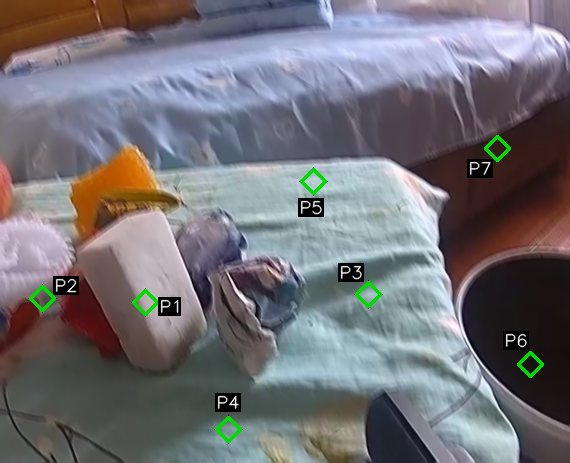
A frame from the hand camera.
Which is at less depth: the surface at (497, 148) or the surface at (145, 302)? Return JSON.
{"value": "surface at (145, 302)"}
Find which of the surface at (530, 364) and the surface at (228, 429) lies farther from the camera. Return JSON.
{"value": "surface at (530, 364)"}
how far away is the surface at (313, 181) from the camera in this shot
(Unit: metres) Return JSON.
{"value_m": 0.481}
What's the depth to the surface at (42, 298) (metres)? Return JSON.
{"value_m": 0.333}
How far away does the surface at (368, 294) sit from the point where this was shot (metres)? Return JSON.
{"value_m": 0.311}
